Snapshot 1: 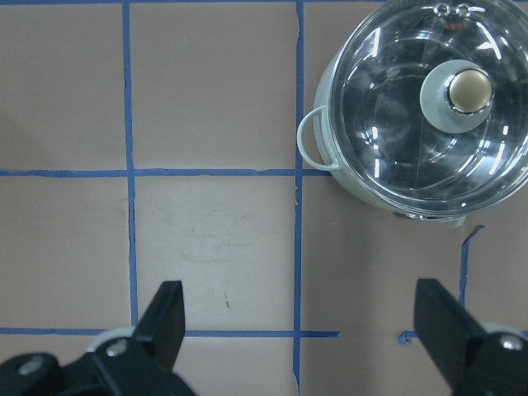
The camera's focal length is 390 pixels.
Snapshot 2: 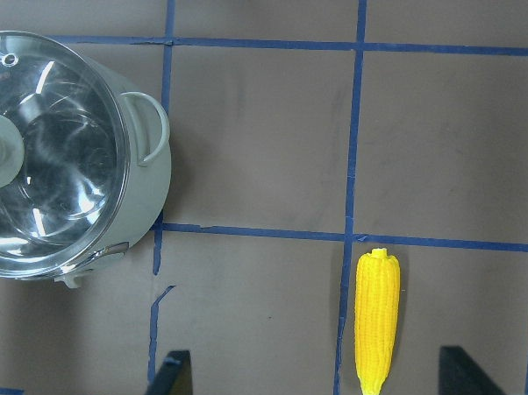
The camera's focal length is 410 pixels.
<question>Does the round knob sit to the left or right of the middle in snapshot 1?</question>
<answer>Right.</answer>
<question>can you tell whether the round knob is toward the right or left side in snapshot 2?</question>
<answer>Left.</answer>
